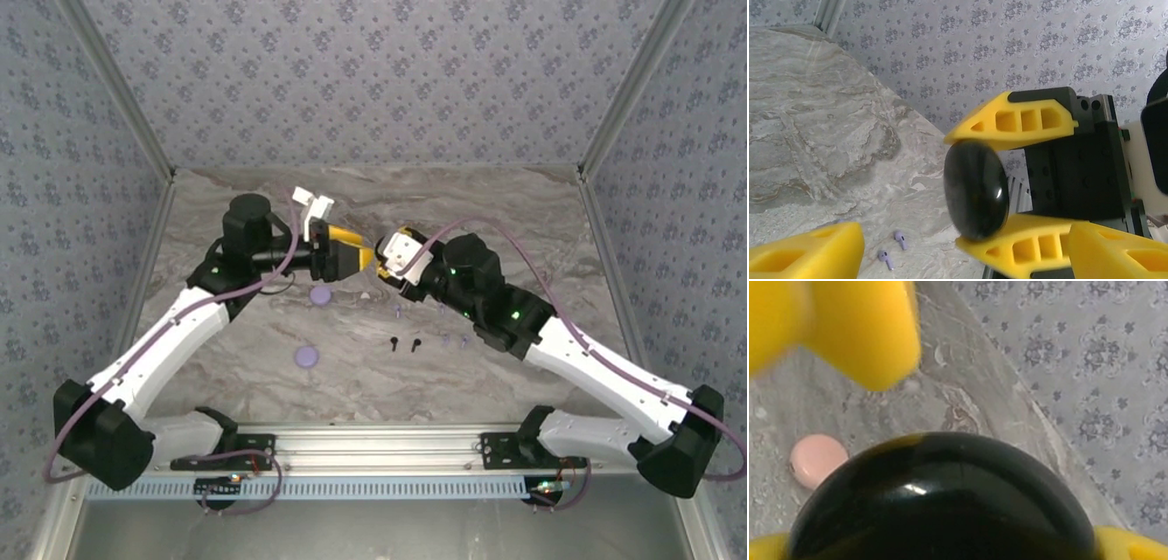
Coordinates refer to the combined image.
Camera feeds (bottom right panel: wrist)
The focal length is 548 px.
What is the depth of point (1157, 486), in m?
0.607
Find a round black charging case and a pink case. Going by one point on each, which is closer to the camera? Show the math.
Round black charging case: pixel (939, 526), depth ≈ 7.2 cm
Pink case: pixel (819, 460), depth ≈ 44.8 cm
Depths: 7.2 < 44.8
Answer: round black charging case
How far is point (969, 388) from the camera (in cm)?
63.1
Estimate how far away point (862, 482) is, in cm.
7.5
